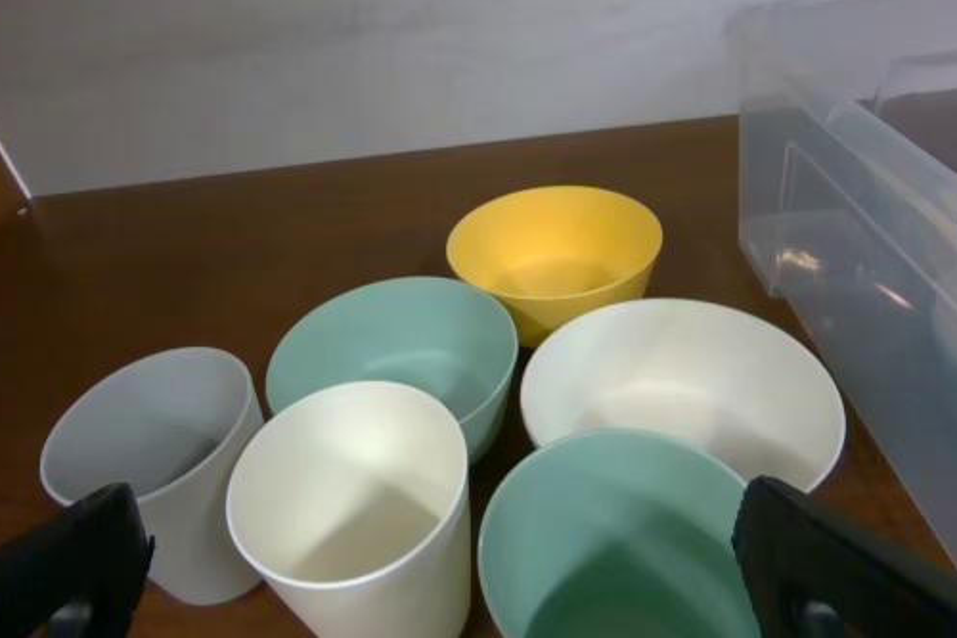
Q: If I flick the container at <898, 75> sideways toward whichever left-or-right border of the image is closest, does it go right or left?
A: right
Q: Which direction of camera yaw, right or left, would bring the white bowl at <665, 366> closer to the middle of the image?
A: right
Q: If the white bowl at <665, 366> is the target, which direction of camera turn would worsen the aim, right or left?
A: left
